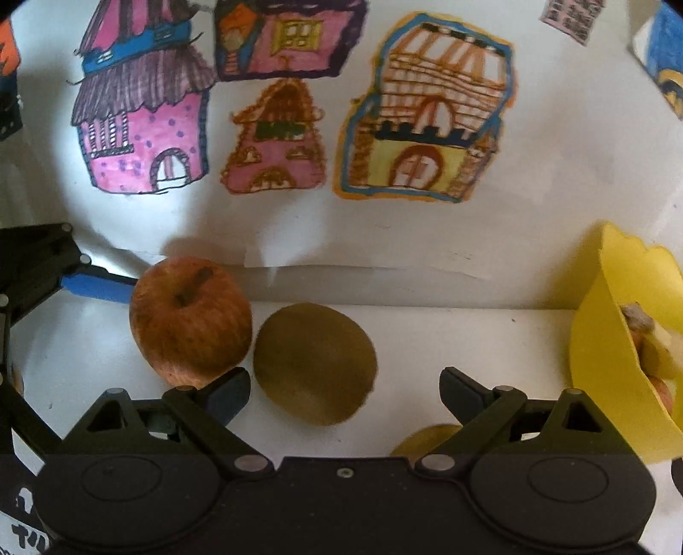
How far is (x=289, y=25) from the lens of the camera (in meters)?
0.09

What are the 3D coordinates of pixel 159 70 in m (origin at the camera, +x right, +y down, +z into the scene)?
(-0.079, -0.095, 0.093)

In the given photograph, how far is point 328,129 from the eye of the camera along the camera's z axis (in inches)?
5.16

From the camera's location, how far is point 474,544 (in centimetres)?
3.3

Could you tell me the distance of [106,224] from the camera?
5.44 inches

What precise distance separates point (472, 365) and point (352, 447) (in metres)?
0.10

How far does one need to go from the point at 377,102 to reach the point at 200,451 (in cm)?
14.5

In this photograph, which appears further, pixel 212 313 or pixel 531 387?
pixel 531 387

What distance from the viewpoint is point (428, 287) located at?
0.755ft

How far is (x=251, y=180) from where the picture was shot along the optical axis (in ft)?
0.47

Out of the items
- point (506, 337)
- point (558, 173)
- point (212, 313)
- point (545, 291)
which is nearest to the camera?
point (212, 313)

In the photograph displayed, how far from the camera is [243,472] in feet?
0.17

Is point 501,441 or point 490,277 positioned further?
point 490,277

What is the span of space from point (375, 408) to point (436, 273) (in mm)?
104

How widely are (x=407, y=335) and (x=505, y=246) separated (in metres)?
0.10

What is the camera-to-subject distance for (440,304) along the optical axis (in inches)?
9.68

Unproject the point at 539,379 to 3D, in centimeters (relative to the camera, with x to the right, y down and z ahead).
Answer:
(15.2, 6.7, 21.0)

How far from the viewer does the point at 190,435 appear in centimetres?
6.5

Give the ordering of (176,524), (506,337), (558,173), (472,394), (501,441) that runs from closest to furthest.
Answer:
(176,524) < (501,441) < (472,394) < (558,173) < (506,337)

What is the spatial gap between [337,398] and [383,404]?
0.06 m

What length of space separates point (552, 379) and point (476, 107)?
208 millimetres

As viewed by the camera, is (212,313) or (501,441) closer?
(501,441)

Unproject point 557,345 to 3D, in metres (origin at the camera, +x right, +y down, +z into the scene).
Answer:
(0.190, 0.046, 0.238)
